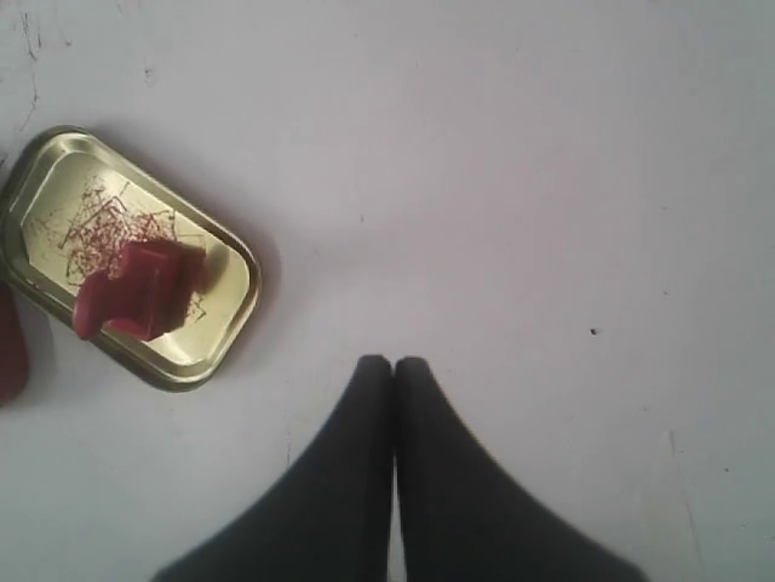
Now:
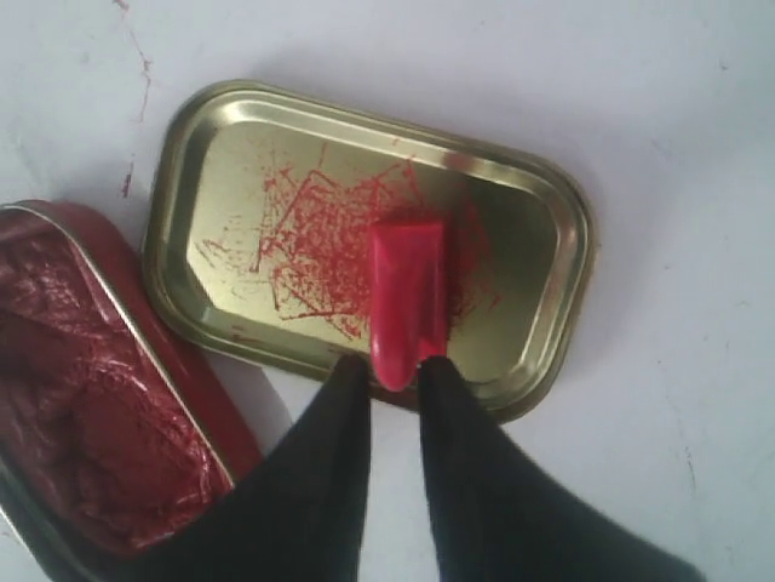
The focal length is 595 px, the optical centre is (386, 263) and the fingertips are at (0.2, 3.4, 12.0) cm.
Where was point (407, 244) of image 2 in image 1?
[139, 260]
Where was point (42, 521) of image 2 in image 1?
out of view
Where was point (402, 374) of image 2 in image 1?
[87, 329]
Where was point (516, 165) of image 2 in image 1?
[232, 236]
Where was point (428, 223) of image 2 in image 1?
[162, 253]
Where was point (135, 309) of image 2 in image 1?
out of view
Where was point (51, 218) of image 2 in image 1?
out of view
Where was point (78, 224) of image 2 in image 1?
out of view
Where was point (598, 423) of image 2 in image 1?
[240, 411]
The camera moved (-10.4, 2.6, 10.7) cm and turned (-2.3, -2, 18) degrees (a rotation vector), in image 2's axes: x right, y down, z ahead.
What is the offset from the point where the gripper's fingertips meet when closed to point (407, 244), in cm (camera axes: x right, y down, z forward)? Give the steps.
In image 1: (139, 260)
Lens distortion: small
Corrected for the turn = (139, 260) rotated by (2.3, 2, -18) degrees = (170, 309)
Parallax in x = 170 - 407 = -237 px
Pixels from centre = 170 - 386 = -216 px
Depth = (focal length · move right - pixels from centre · move ahead) / parallax = (595 · (-10.4) - (-216) · 10.7) / (-237) = (-6188 - (-2311.2)) / (-237) = -3876.8 / (-237) = 16.4 cm
Right of the camera = (x - centre x) · depth / focal length = (407 - 386) · 16.4 / 595 = 0.6 cm
Down from the camera = (y - centre y) · depth / focal length = (244 - 263) · 16.4 / 595 = -0.5 cm
From the fingertips = (right, down, depth) - fingertips = (0.6, -0.5, 16.4) - (0.2, 3.4, 12.0) = (0.4, -3.9, 4.4) cm
Would the fingertips close on that exact spot? no
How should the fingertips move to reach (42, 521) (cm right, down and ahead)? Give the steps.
In image 1: out of view, so can't triangulate
Depth ≈ 21.2 cm
Right of the camera ≈ -12.1 cm
Down from the camera ≈ 9.1 cm
From the fingertips = (right, down, depth) - fingertips = (-12.1, 9.1, 21.2) - (0.2, 3.4, 12.0) = (-12.3, 5.7, 9.2) cm
Would the fingertips close on that exact spot? no
